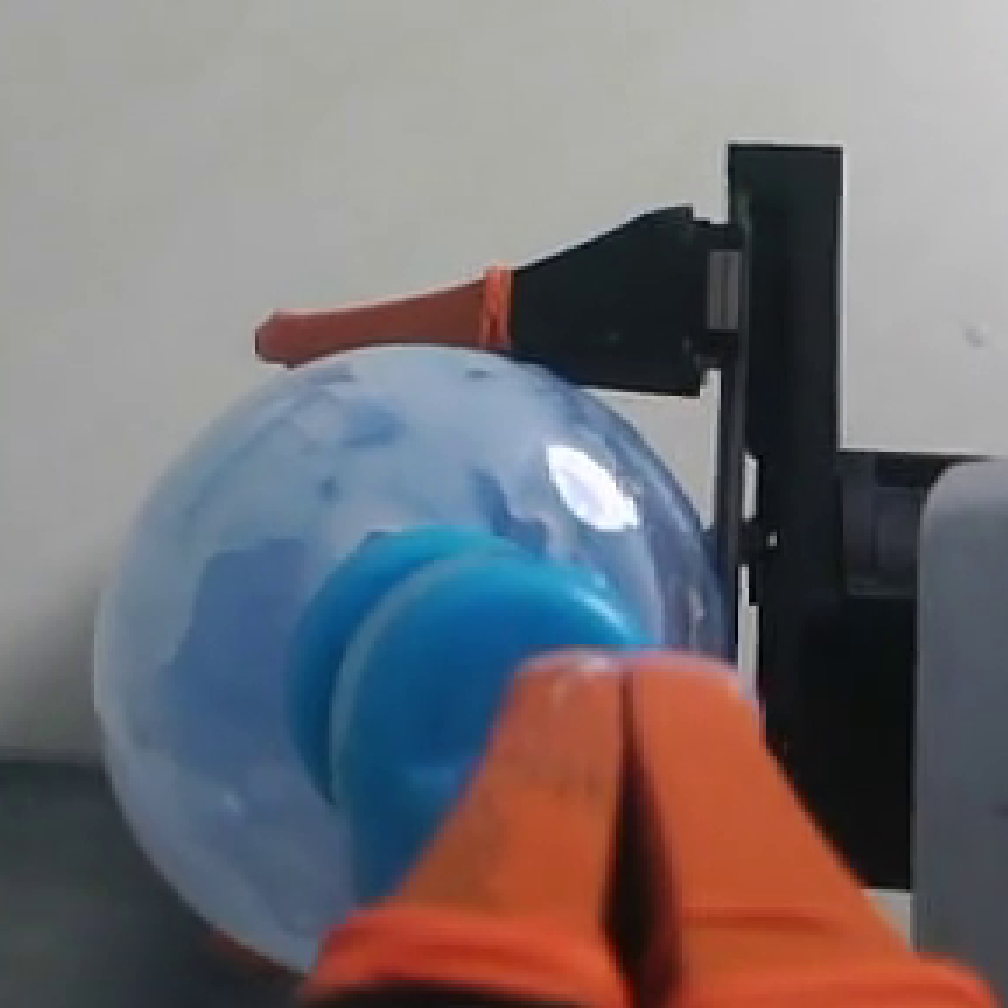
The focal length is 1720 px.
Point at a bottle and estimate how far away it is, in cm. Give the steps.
Pixel: (460, 481)
Edges: (120, 800), (622, 420)
Apparent span = sqrt((622 - 120)^2 + (800 - 420)^2) = 630 px
Actual span ≈ 8.6 cm
Distance = focal length * actual span / apparent span = 1720 * 8.6 / 630 = 23.5 cm
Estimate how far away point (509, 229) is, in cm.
44.9
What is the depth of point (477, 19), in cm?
47.1
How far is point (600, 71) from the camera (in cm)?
47.4
